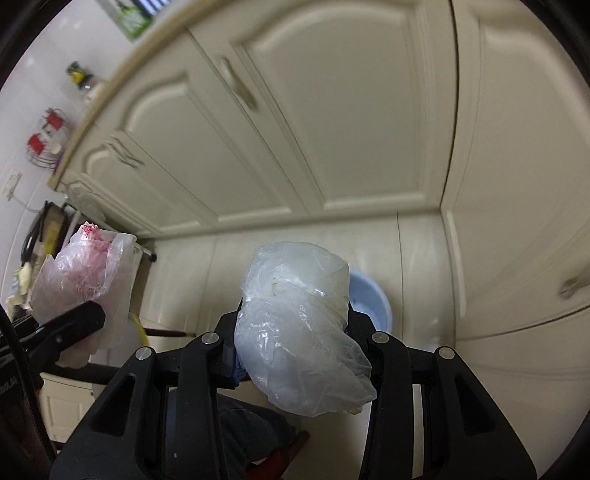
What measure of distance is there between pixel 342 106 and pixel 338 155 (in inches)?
5.46

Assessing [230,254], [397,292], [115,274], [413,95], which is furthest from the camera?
[230,254]

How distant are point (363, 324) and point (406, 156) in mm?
503

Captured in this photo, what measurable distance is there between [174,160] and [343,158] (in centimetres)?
46.0

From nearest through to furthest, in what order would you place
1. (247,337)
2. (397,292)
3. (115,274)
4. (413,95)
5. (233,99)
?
(247,337)
(115,274)
(413,95)
(233,99)
(397,292)

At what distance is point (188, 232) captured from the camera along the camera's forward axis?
1.027 m

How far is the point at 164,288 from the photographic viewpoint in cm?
102.2

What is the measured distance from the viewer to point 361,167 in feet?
1.733

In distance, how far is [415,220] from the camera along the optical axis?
2.276 ft

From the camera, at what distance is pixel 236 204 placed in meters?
0.751

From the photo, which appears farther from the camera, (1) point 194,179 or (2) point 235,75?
(1) point 194,179

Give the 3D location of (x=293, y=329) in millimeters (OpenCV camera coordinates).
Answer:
(0, 32, 76)

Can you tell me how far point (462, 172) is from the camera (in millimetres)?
435

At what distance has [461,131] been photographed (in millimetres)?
342

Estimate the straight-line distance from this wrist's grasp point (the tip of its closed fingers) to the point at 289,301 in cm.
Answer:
4.5

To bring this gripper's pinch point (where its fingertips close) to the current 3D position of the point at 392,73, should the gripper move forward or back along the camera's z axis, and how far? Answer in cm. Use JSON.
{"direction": "forward", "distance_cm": 16.0}

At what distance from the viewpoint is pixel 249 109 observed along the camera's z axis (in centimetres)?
40.3

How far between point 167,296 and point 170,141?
2.619ft

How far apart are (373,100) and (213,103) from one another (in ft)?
1.042

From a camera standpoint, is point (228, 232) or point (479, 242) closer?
point (479, 242)

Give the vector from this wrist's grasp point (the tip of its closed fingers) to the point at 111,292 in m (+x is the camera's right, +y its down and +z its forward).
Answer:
(-0.154, 0.008, 0.014)

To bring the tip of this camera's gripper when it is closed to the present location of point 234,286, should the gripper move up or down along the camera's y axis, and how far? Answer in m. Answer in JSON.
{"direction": "down", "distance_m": 0.148}

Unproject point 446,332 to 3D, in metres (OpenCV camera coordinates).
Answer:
(0.444, 0.268, 0.510)

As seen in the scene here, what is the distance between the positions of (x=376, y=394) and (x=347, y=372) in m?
0.014

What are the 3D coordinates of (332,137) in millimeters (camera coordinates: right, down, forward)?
(87, -222, 455)

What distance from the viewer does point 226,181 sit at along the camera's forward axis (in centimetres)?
64.1

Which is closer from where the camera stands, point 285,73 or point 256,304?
point 256,304
